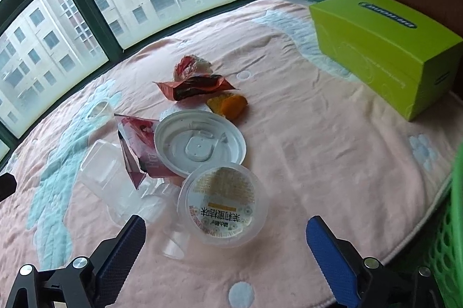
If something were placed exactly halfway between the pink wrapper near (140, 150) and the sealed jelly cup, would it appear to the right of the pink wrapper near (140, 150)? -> yes
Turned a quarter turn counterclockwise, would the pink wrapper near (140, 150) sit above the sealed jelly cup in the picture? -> no
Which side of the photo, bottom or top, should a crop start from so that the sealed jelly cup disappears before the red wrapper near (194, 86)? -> bottom
